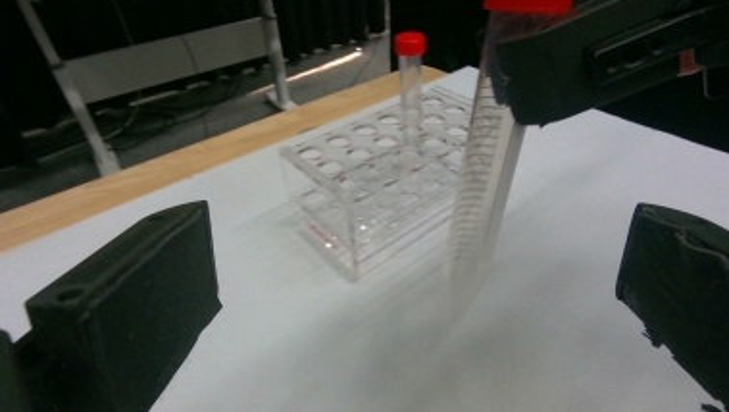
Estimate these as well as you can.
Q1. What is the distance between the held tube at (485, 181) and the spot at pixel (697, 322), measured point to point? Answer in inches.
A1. 2.9

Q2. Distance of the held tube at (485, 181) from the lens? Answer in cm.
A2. 13.3

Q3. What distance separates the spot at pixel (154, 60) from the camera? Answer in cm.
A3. 153.3

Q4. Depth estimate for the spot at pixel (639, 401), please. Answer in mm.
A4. 215

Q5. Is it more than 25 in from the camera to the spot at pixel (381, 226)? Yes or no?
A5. no

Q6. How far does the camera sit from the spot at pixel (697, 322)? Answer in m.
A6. 0.068

